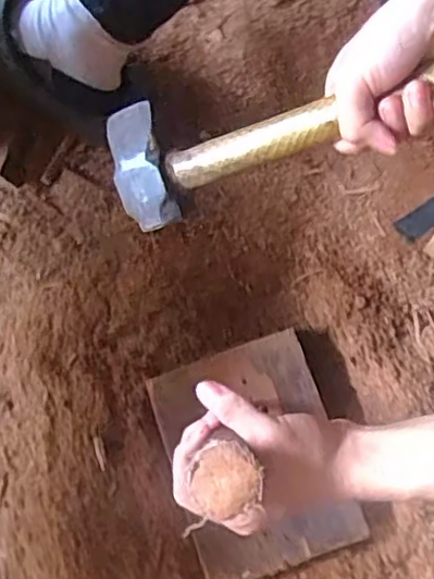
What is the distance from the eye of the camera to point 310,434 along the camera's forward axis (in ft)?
1.29

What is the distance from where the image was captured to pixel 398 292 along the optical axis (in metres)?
0.64

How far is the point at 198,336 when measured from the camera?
2.117 ft

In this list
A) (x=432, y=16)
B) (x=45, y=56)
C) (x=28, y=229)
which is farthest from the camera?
(x=28, y=229)

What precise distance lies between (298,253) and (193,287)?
0.350 ft

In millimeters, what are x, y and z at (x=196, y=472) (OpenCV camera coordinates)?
(-11, 98, 376)

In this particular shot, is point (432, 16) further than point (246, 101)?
No

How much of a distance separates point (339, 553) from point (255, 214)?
1.000 ft

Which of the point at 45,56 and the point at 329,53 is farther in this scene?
the point at 329,53

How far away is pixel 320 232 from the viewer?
2.133ft

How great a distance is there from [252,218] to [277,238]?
31 mm

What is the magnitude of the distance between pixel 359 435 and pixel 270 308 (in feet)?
0.83

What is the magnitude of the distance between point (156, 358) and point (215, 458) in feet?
0.91

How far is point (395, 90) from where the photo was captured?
0.38m

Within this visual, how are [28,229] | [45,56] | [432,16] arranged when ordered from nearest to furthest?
[432,16]
[45,56]
[28,229]

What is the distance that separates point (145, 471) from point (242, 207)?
256mm

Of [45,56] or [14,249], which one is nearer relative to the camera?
[45,56]

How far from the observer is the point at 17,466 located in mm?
634

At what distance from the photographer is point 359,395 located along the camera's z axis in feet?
2.00

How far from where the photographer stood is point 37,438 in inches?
24.96

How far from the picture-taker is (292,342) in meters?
0.61

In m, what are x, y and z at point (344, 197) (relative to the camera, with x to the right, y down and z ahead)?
(0.125, -0.091, 0.652)

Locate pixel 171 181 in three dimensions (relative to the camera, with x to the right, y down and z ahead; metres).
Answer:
(-0.032, -0.077, 0.471)
